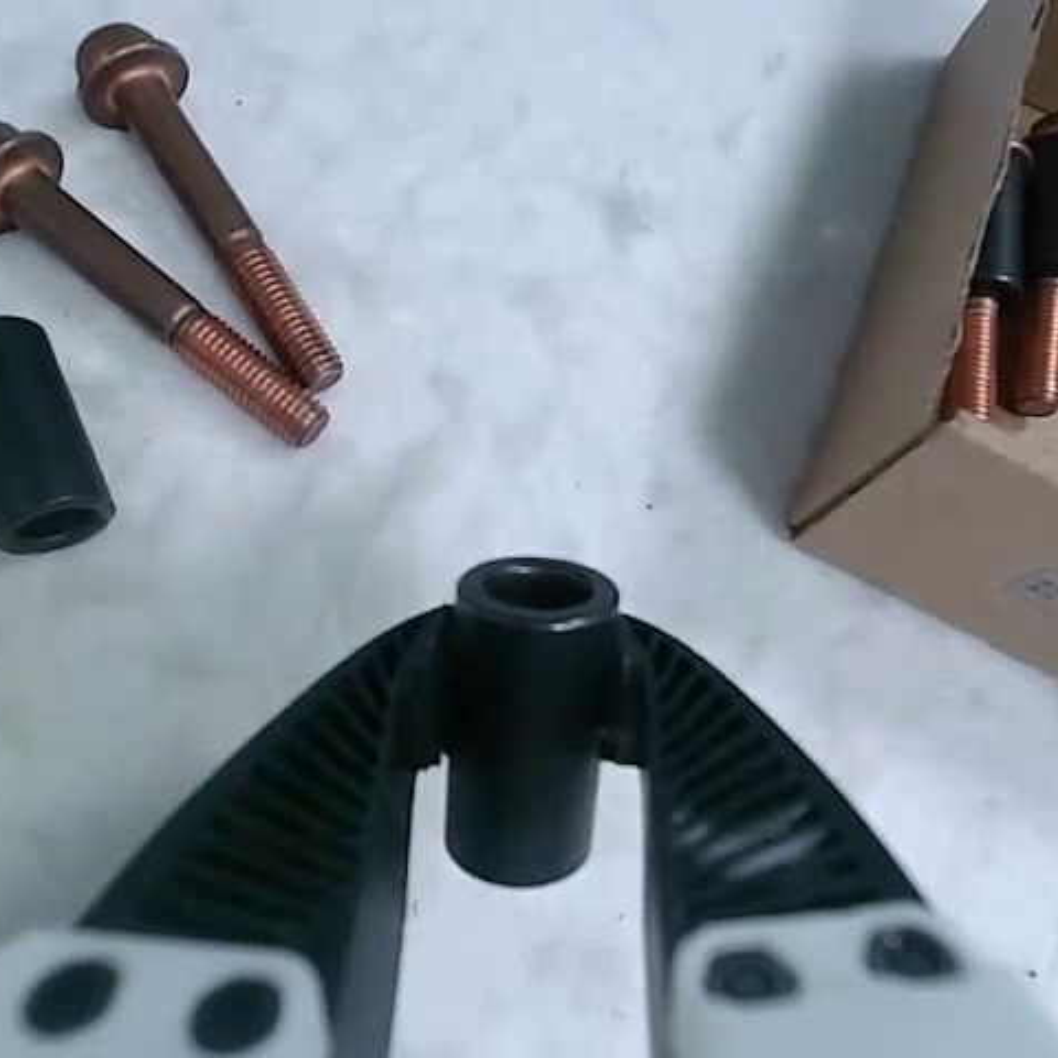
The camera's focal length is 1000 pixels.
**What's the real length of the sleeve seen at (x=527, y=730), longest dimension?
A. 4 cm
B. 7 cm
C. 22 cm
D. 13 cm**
A

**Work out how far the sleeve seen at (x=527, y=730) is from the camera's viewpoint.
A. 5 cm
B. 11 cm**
B

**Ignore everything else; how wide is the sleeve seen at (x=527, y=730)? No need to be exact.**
2 cm

